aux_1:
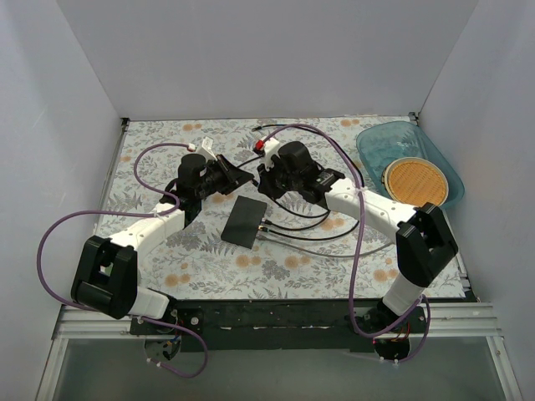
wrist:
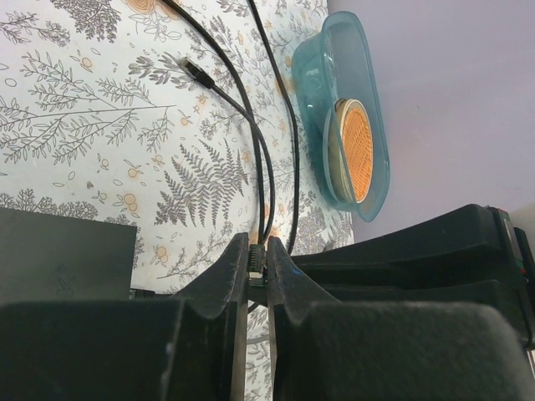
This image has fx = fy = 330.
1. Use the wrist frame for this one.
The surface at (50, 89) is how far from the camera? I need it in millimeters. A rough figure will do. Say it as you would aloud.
two hundred forty-three millimetres
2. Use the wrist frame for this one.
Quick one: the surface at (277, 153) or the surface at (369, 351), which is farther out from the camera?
the surface at (277, 153)
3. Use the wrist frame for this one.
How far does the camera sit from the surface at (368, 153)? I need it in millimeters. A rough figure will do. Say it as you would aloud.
seven hundred three millimetres
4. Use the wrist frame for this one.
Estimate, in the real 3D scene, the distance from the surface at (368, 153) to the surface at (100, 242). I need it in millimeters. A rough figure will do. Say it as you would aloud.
five hundred ninety-four millimetres
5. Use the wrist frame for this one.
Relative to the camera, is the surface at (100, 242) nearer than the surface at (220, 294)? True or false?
false
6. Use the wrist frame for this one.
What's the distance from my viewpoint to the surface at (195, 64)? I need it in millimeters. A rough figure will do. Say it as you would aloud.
three hundred seventy millimetres
